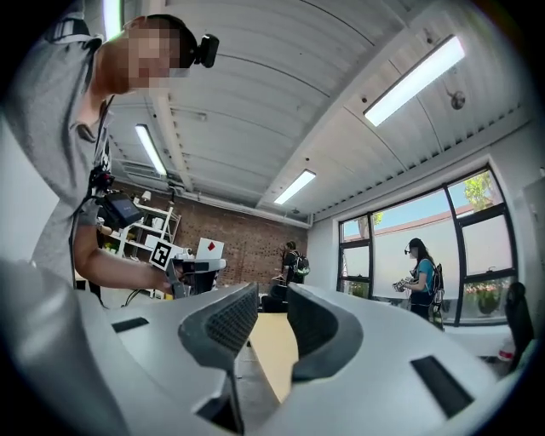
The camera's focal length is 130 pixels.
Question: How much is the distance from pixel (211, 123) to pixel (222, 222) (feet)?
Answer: 7.8

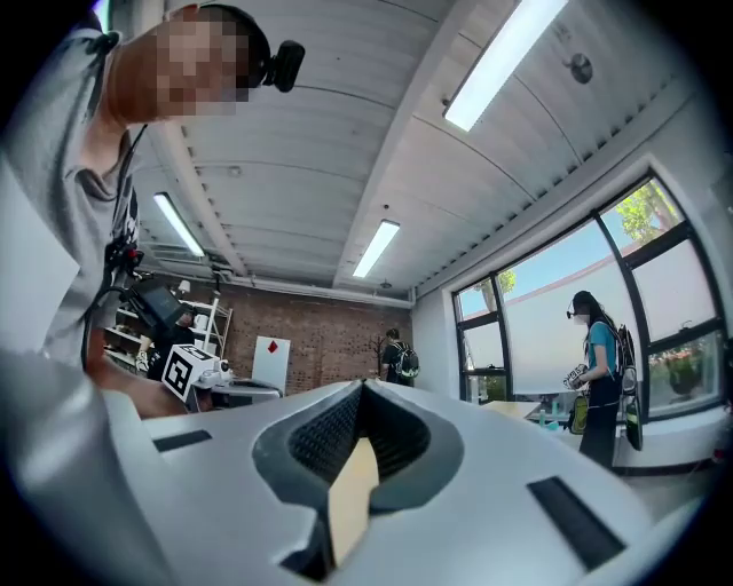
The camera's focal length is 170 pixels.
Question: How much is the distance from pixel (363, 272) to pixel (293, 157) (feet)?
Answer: 5.4

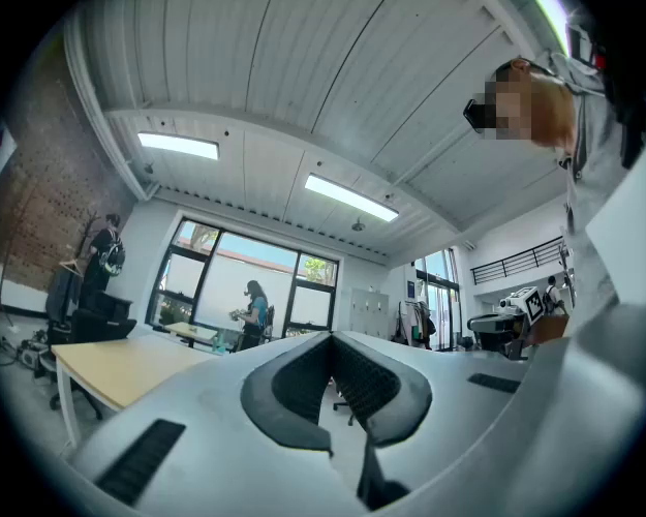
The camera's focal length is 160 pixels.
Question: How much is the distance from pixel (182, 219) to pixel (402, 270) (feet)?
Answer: 17.2

